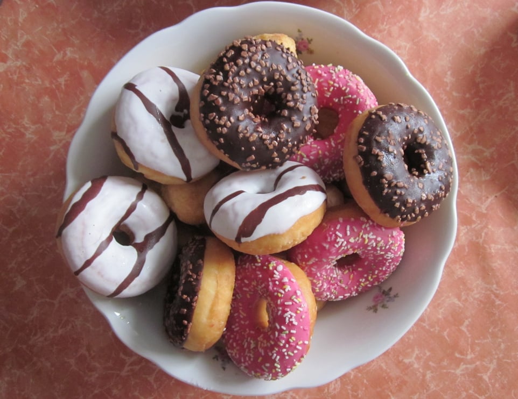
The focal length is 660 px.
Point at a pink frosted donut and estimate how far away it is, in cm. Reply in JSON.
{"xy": [281, 318], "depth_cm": 42.0}
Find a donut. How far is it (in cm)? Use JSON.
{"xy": [254, 105], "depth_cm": 42.6}
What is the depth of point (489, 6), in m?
0.526
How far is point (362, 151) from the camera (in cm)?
40.5
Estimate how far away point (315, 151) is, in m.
0.442
